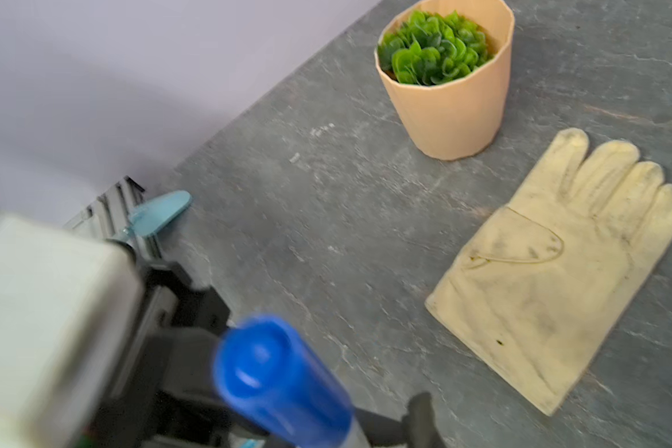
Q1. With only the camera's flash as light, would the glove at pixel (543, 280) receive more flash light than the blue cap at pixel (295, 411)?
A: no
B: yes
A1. A

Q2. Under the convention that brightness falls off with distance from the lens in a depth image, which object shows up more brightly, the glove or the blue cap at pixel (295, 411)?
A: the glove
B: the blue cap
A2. B

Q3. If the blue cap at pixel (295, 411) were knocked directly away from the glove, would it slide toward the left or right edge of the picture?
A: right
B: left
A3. B

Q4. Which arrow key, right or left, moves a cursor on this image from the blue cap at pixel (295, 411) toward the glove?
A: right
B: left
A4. A

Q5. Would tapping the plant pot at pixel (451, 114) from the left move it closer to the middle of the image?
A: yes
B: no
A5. B

